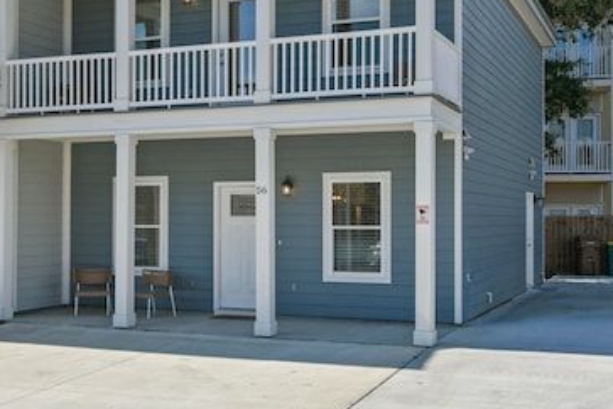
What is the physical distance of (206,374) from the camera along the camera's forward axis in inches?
393

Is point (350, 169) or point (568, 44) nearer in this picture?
point (350, 169)

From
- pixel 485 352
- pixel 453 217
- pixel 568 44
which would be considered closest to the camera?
pixel 485 352

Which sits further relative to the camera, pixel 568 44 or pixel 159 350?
pixel 568 44

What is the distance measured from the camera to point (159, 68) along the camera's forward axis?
1508 cm

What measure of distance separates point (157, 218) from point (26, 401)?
22.1 ft

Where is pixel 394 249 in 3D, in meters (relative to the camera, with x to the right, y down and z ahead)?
(1.32, 0.67, 13.77)

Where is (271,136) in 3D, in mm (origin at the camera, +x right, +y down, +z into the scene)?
(-484, -927, 12256)

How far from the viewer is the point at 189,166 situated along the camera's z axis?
49.3 ft

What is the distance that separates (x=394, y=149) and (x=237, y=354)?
14.3ft

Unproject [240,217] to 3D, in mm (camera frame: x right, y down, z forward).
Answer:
(-1076, 207, 14724)

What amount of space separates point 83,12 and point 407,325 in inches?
303

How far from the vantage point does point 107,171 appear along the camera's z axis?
15.4m

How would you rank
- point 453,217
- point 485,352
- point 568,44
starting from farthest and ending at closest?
point 568,44
point 453,217
point 485,352

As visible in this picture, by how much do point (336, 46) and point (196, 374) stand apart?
15.8 feet

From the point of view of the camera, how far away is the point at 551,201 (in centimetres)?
2996

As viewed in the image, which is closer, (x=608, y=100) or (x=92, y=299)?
(x=92, y=299)

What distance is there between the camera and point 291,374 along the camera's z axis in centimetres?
997

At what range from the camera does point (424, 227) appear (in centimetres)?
1145

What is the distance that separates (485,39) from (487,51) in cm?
24

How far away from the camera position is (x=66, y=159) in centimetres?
1555

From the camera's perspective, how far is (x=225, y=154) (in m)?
14.8

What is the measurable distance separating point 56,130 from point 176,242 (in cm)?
281
